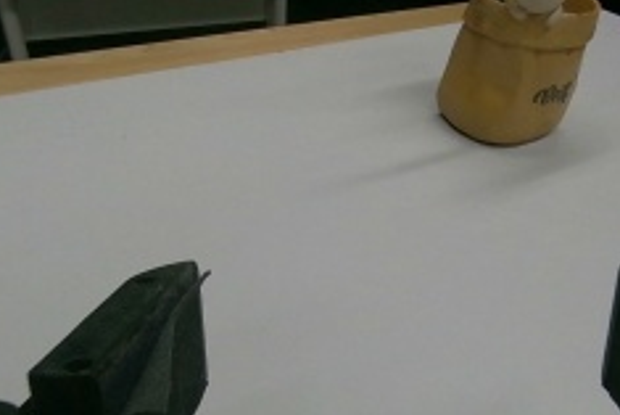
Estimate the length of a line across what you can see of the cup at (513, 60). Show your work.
Physical size ≈ 7.5 cm
Opposite edges: (456, 41), (576, 81)
Size in pixels = √((576 − 456)² + (81 − 41)²) = 126 px
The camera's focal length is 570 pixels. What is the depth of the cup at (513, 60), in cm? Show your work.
Depth = focal length × physical size / size in pixels = 570 × 7.5 / 126 = 33.9 cm
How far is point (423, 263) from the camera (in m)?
0.26
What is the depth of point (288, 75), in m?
0.40
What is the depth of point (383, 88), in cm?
39.9
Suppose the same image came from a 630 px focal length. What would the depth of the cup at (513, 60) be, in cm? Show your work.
Depth = focal length × physical size / size in pixels = 630 × 7.5 / 126 = 37.5 cm
